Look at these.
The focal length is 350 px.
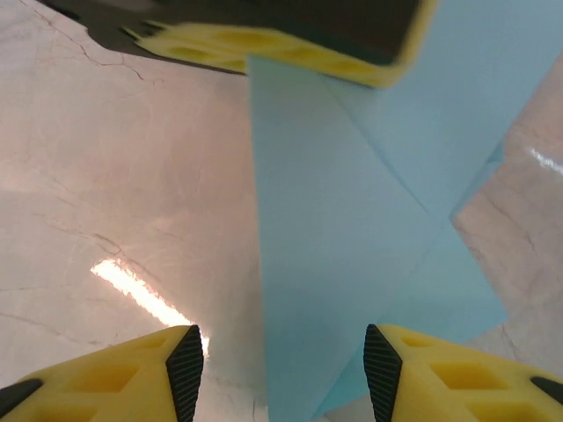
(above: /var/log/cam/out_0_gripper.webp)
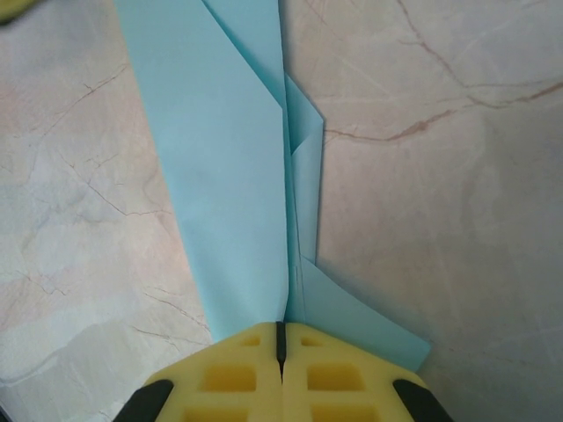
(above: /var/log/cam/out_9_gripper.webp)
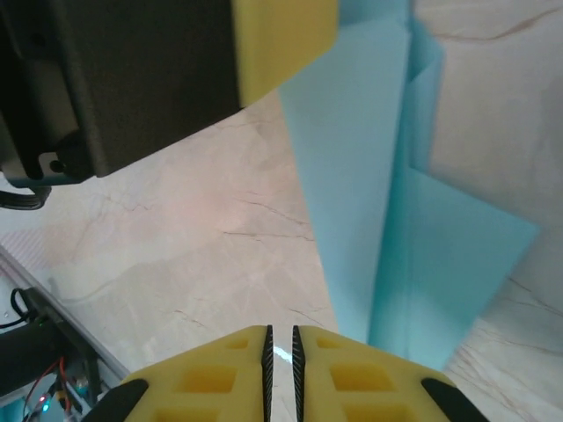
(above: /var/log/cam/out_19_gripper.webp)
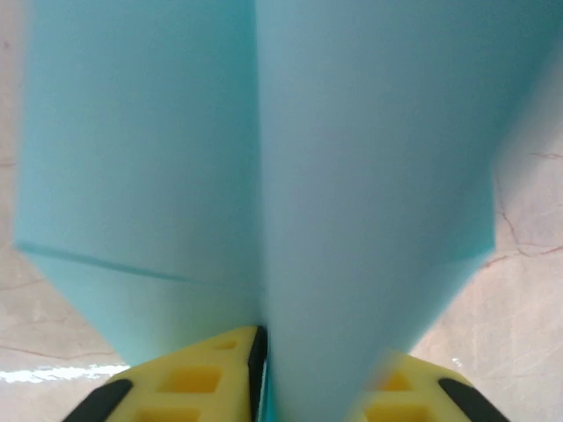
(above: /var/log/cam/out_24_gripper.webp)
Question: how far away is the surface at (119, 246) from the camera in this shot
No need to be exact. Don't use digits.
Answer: Three inches.

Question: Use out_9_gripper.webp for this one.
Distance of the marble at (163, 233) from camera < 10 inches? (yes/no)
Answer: Yes.

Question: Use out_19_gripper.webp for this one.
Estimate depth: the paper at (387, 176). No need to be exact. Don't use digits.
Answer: Four inches.

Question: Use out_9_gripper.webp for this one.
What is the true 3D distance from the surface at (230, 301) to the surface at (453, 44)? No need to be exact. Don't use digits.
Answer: Three inches.

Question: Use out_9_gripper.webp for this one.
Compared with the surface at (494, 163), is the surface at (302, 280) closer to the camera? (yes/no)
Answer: No.

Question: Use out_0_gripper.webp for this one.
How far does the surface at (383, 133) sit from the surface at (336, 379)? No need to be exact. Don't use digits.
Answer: Three inches.

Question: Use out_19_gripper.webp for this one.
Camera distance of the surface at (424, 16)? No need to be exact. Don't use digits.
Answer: Four inches.

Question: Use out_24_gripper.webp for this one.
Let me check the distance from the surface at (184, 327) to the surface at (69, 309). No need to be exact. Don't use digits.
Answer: One inch.

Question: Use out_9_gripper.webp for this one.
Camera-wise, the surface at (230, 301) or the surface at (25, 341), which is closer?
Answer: The surface at (230, 301).

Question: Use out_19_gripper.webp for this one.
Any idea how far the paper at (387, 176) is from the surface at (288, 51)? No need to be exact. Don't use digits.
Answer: Two inches.

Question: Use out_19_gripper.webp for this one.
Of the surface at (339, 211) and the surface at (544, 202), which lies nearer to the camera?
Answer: The surface at (544, 202).

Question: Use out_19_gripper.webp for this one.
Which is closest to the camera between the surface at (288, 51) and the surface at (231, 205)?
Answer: The surface at (288, 51).

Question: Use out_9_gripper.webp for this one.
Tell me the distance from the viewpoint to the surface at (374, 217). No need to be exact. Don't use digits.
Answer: Three inches.

